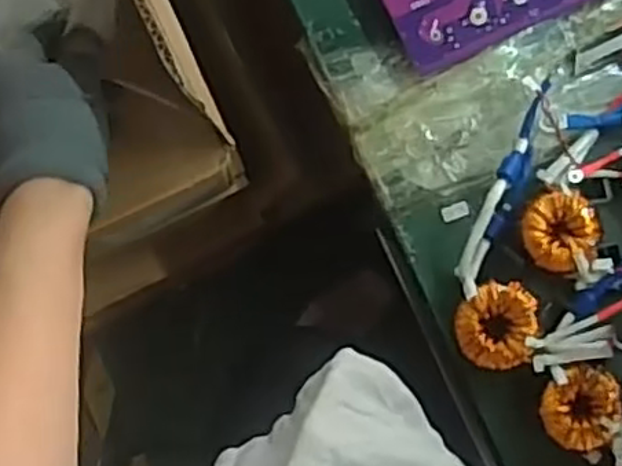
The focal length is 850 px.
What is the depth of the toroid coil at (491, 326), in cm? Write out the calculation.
Edges: (496, 280), (496, 371)
Real size ≈ 6.4 cm
Apparent size = 371 - 280 = 91 px
Depth = focal length · real size / apparent size = 850 · 6.4 / 91 = 59.8 cm
